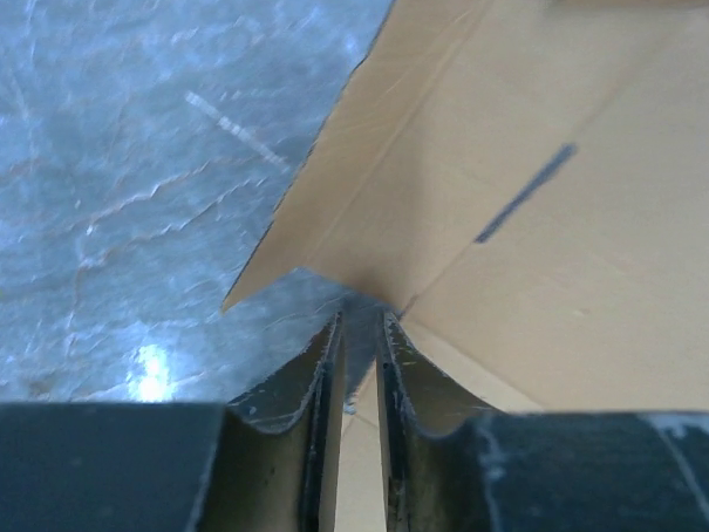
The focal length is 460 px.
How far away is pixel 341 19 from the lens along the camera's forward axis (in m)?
0.28

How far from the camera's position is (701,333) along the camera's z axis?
208mm

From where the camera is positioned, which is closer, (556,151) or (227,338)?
(556,151)

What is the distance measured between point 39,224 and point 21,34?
99 millimetres

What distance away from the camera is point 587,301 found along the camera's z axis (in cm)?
21.4

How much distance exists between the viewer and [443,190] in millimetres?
202

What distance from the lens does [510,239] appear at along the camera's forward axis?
8.21 inches

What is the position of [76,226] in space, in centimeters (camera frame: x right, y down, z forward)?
(-13.4, -1.9, 22.3)

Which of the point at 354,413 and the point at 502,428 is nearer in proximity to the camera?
the point at 502,428

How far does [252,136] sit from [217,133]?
1.8 cm

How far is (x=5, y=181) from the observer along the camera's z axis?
8.63 inches

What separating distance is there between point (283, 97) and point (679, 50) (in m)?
0.18

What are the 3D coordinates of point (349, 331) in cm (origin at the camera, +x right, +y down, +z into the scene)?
(-0.2, 3.4, 24.4)

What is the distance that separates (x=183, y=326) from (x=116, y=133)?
0.10 meters

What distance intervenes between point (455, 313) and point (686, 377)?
0.12 m

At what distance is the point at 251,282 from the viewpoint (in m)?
0.23

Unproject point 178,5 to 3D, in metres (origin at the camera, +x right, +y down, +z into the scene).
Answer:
(-0.097, -0.144, 0.253)

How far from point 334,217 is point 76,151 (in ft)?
0.43

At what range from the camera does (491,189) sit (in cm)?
19.7

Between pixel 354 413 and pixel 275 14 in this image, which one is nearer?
pixel 354 413

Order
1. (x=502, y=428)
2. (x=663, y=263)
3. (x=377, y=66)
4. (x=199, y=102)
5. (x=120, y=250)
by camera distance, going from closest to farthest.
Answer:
(x=502, y=428) < (x=377, y=66) < (x=663, y=263) < (x=120, y=250) < (x=199, y=102)

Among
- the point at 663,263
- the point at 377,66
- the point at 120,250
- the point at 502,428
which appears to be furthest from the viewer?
the point at 120,250

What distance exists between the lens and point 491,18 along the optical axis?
15.8 cm
